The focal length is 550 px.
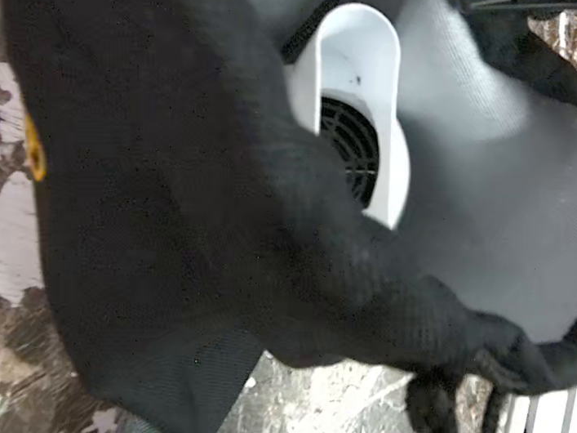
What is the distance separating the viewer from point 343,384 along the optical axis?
29.8cm

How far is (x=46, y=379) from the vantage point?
27.0 cm

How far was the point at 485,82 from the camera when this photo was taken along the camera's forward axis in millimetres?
147

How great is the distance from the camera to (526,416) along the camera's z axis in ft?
1.064

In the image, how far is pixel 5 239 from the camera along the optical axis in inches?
10.51

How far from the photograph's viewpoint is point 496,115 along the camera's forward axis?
150 mm

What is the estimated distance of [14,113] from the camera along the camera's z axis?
0.268 m

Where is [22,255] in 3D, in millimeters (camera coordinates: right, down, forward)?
(-102, 13, 268)

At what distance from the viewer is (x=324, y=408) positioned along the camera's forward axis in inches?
11.61

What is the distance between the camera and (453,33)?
14.2 cm
